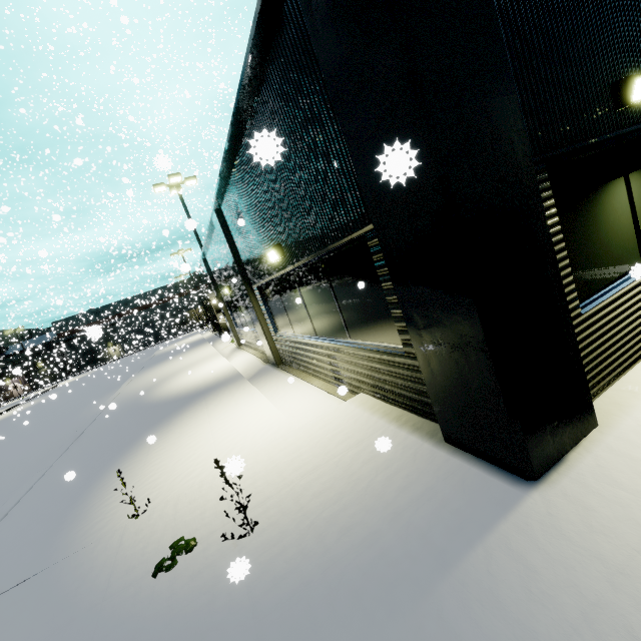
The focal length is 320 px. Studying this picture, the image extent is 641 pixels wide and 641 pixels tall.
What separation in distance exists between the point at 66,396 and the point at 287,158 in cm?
3223

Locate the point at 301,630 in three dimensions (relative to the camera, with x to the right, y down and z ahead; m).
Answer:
(-0.12, 2.04, 2.11)

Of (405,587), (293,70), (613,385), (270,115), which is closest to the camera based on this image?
(405,587)

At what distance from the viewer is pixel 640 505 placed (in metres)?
2.11

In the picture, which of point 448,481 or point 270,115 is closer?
point 448,481

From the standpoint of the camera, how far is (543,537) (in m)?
2.13

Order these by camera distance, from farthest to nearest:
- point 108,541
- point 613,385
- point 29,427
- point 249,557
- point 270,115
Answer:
point 29,427
point 270,115
point 108,541
point 613,385
point 249,557

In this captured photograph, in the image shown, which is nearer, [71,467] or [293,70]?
[293,70]

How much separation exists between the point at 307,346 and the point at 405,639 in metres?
5.43

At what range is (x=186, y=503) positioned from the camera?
407 cm

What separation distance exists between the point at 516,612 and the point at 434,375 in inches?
68.5

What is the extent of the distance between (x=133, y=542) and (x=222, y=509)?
3.56ft

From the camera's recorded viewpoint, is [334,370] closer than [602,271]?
No

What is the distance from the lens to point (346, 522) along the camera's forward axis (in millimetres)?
2850

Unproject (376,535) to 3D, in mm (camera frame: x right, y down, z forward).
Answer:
(453, 1752, 2613)

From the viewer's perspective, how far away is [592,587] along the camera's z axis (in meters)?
1.78

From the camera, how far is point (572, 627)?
5.41ft

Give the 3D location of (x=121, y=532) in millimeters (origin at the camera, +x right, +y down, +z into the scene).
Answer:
(-2452, 2613, 3953)

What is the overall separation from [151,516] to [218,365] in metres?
9.53

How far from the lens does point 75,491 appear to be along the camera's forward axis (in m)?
5.78

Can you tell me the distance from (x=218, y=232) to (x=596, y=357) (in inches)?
374

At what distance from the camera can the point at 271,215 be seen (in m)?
5.97

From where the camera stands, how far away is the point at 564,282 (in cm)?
304
